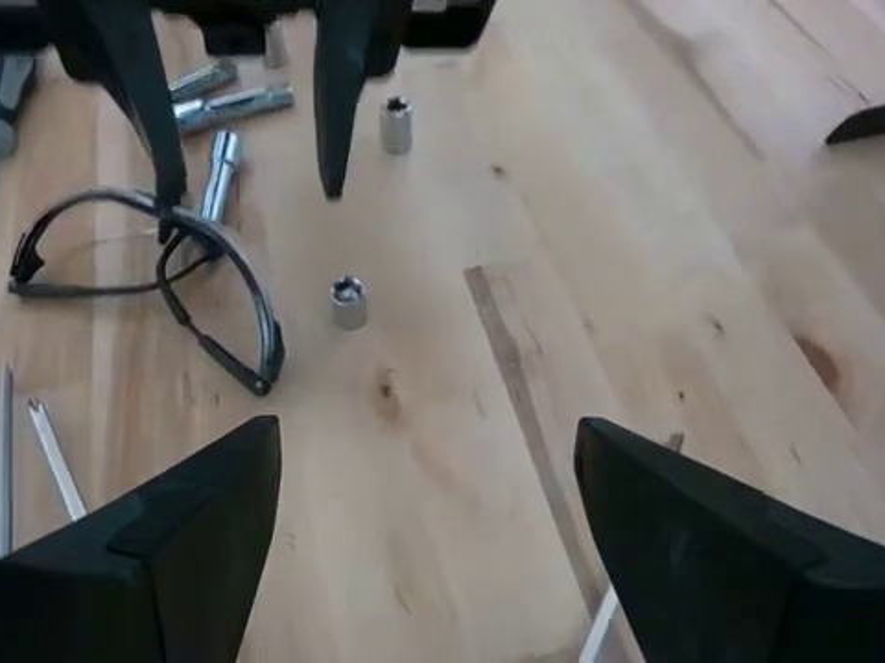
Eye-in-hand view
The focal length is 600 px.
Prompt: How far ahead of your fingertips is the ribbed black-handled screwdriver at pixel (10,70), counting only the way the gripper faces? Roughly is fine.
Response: Along the tool axis, the ribbed black-handled screwdriver at pixel (10,70) sits beyond the tool tip by 29 centimetres.

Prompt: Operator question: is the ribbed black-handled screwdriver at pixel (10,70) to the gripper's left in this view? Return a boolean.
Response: true

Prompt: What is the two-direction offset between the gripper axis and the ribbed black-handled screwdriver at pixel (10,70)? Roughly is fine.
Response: To line the gripper up with the ribbed black-handled screwdriver at pixel (10,70) in its own frame, it should move 23 centimetres left and 8 centimetres up.

